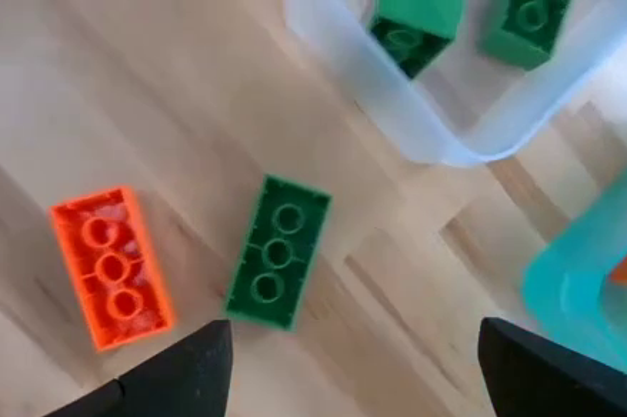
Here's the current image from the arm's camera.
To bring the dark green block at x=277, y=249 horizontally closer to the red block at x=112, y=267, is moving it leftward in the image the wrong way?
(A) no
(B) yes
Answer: (A)
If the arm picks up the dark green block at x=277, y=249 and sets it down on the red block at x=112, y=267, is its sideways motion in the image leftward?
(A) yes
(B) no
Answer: (A)
